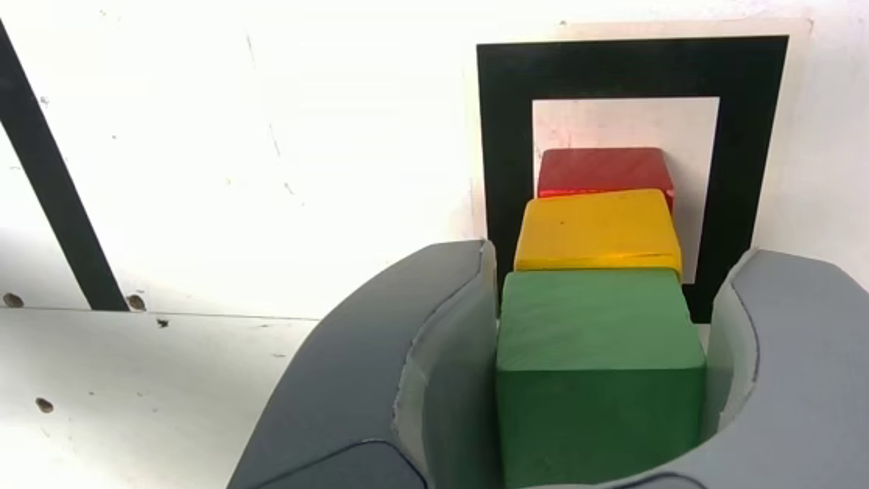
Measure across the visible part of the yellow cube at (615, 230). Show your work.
True span ≈ 3.9 cm
Opposite edges: (522, 227), (676, 233)
Span in pixels = sqrt((676 - 522)^2 + (233 - 227)^2) = 154 px
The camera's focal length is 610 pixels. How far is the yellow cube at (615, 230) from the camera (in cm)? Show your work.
Distance from the camera = focal length * true span / span in pixels = 610 * 3.9 / 154 = 15.4 cm
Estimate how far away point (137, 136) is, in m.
0.232
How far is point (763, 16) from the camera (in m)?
0.183
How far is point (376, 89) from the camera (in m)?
0.210
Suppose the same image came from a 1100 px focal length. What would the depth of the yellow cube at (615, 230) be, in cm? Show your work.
Distance from the camera = focal length * true span / span in pixels = 1100 * 3.9 / 154 = 27.9 cm
